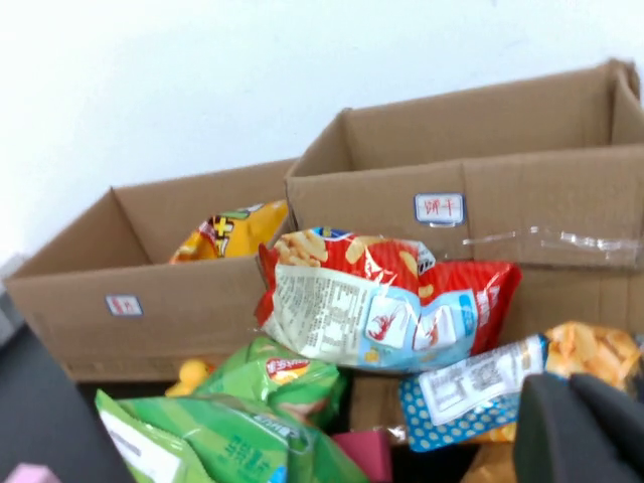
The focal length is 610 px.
<question>ok so the blue bag near (x=473, y=386) and pixel (x=217, y=145), which one is further away from the camera in this shot</question>
<answer>Pixel (x=217, y=145)</answer>
<question>I'd like the distance from the camera to pixel (x=383, y=182). Use millimetres.</question>
<answer>458 millimetres</answer>
<question>Which is farther from the spot the photo was taken from, pixel (x=457, y=40) or pixel (x=465, y=191)?</question>
<answer>Pixel (x=457, y=40)</answer>
